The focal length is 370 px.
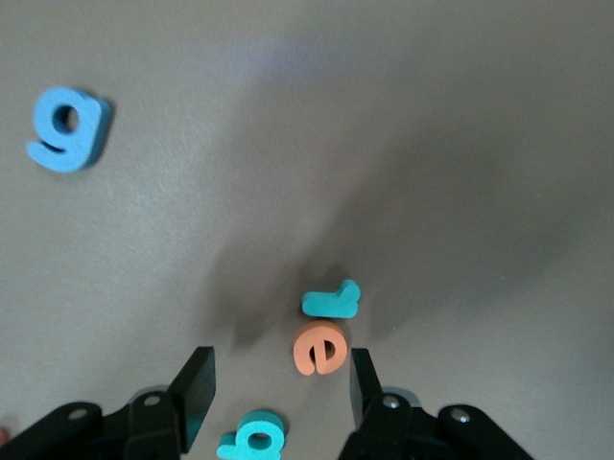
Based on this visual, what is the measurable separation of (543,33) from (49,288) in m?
0.249

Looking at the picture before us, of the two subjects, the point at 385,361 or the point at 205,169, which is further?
the point at 385,361

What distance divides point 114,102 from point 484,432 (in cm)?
17.8

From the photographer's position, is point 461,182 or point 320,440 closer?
point 461,182

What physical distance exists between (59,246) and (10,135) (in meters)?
0.051

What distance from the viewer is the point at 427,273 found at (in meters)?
0.180

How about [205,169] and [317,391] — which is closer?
[205,169]

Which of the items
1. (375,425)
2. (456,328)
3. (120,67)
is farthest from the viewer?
(456,328)

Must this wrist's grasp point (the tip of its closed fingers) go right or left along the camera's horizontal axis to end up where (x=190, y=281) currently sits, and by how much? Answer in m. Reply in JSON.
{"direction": "left", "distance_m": 0.045}

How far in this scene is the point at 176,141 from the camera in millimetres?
160

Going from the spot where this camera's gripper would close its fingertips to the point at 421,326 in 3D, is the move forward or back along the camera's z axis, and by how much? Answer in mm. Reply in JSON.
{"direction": "forward", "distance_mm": 21}

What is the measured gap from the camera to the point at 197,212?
0.167 meters

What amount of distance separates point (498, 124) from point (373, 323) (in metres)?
0.110

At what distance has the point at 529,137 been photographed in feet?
0.554

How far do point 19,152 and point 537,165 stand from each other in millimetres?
231

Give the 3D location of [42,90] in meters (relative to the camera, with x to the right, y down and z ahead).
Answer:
(-0.111, -0.059, 0.153)

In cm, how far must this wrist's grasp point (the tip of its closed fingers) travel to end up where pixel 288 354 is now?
2.0

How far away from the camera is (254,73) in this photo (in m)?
0.157

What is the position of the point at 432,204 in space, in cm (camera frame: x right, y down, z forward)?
(5.7, -1.3, 17.3)

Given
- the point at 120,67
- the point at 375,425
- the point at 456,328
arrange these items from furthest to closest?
the point at 456,328 > the point at 120,67 > the point at 375,425

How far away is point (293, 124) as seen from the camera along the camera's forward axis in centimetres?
16.2

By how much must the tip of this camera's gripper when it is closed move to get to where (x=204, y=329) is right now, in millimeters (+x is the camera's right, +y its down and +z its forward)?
(-40, -13, 15)

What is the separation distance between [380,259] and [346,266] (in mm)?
16

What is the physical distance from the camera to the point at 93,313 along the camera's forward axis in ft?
0.569

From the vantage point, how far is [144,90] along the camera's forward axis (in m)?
0.156

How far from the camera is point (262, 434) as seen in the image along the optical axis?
0.190 meters

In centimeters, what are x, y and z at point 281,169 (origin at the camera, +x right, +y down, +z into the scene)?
(-1.2, -2.8, 16.6)
